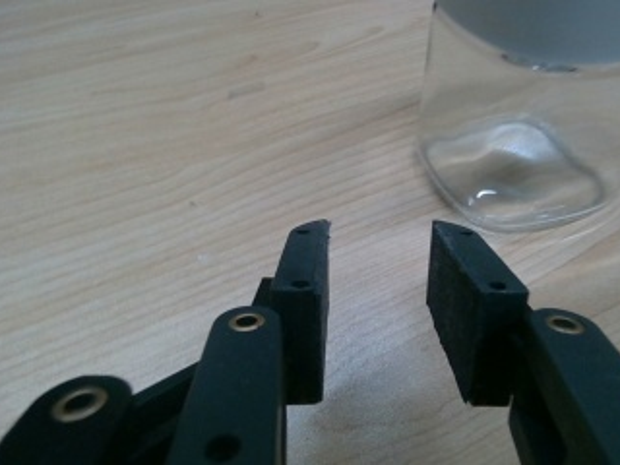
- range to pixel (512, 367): 2.9 in
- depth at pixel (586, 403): 2.0 in
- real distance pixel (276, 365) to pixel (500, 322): 1.6 in
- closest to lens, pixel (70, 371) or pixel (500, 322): pixel (500, 322)
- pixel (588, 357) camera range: 2.3 in
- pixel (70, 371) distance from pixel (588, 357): 6.1 in
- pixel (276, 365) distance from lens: 2.4 in
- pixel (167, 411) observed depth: 2.6 in
